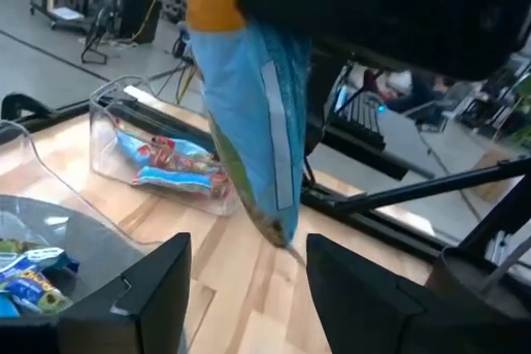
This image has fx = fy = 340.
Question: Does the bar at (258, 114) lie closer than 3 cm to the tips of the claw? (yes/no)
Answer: No

